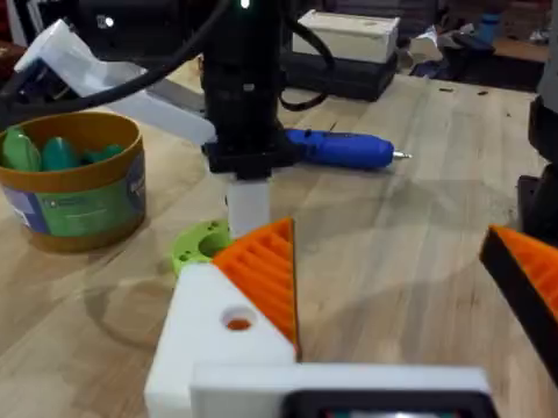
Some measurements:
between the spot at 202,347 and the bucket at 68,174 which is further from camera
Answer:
I'd go with the bucket at 68,174.
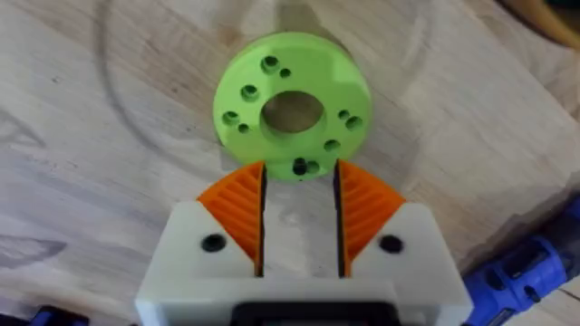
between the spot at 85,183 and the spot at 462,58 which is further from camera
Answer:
I'd go with the spot at 85,183.
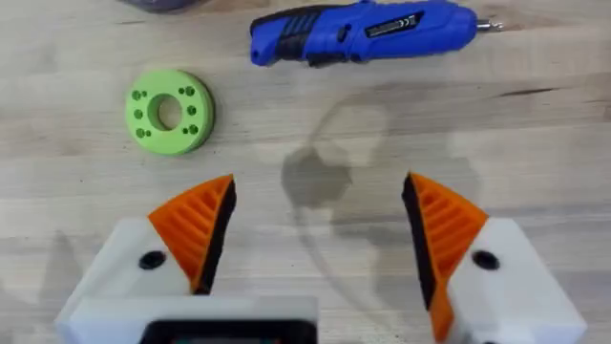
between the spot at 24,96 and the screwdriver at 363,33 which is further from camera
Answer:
I'd go with the spot at 24,96.
